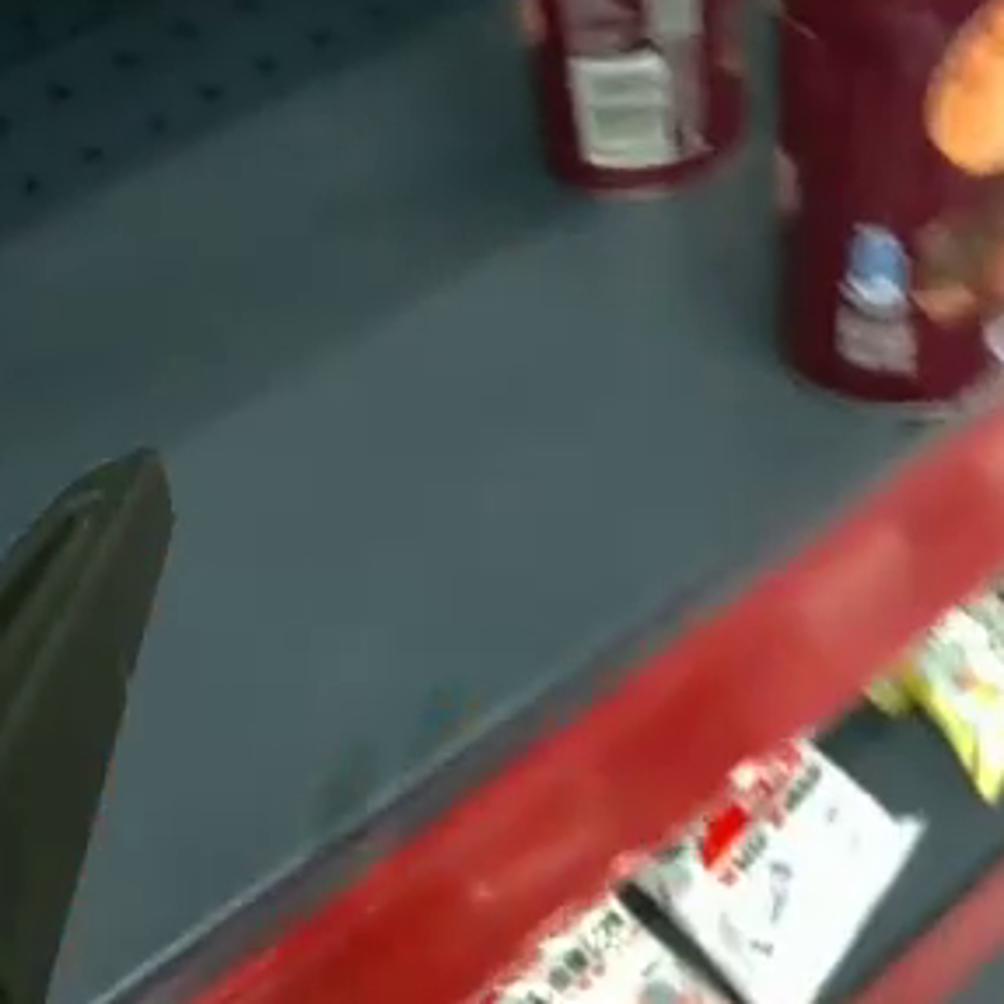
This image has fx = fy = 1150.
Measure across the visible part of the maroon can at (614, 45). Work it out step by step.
Physical size: about 5.9 cm
Edges: (529, 45), (739, 45)
Size in pixels = 739 - 529 = 210 px
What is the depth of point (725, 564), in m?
0.254
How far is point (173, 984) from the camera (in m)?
0.219
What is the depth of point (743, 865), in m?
0.614
